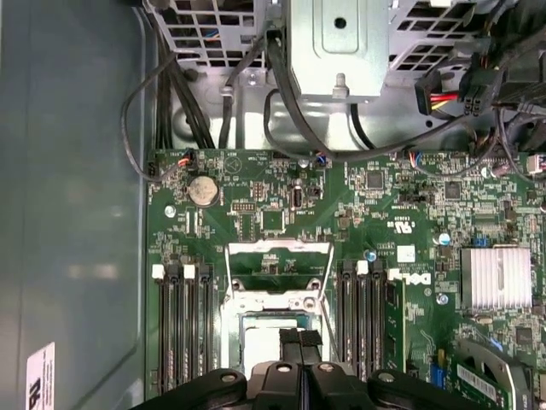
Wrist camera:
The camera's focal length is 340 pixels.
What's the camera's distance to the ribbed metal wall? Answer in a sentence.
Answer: I'd need a view that shows the ribbed metal wall, and this one doesn't.
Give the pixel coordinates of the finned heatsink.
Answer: (495, 278)
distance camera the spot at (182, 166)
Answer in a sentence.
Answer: It's 23.9 cm away.
